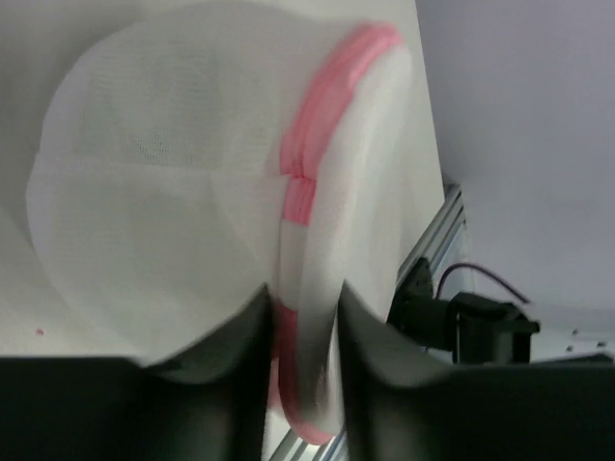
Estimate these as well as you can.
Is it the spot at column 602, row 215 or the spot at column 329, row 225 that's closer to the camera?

the spot at column 329, row 225

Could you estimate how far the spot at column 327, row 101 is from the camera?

120 mm

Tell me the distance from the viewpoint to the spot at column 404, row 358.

79 mm

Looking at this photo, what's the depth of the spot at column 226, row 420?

60 mm

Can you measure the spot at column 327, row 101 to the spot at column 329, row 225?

37 mm

